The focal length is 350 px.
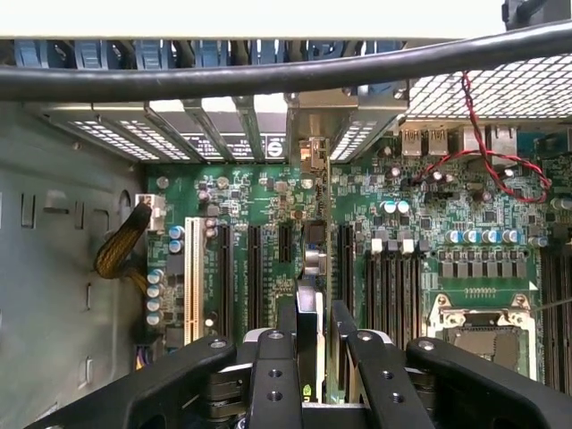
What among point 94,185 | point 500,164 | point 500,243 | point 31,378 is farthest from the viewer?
point 500,243

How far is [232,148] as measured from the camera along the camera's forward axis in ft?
0.686

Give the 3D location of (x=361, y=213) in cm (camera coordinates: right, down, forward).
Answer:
(5.3, -0.4, 24.6)

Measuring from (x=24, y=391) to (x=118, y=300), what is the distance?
80 millimetres

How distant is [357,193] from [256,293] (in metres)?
0.099

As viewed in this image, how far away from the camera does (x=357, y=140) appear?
183 millimetres

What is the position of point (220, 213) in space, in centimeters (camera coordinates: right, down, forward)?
(-4.5, -0.4, 24.5)

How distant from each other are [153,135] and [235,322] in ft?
0.438

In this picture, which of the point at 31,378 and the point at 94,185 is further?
the point at 94,185

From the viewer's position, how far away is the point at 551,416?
0.071 meters

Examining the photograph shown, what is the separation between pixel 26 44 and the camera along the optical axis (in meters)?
0.118

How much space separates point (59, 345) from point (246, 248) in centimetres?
12.0

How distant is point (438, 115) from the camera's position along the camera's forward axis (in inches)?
8.11

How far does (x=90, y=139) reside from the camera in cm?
17.4

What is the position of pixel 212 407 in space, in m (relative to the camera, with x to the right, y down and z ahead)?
(-0.020, 0.052, 0.096)

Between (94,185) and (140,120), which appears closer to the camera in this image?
(140,120)

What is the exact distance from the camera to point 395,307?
0.241 metres

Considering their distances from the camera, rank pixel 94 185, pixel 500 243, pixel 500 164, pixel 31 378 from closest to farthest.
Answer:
pixel 31 378, pixel 94 185, pixel 500 164, pixel 500 243

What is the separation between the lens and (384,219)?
0.246 m

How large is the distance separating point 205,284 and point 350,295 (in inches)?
3.90

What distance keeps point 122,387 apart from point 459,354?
8.9 cm

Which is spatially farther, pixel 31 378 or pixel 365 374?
pixel 31 378

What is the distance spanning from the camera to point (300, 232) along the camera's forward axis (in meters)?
0.244
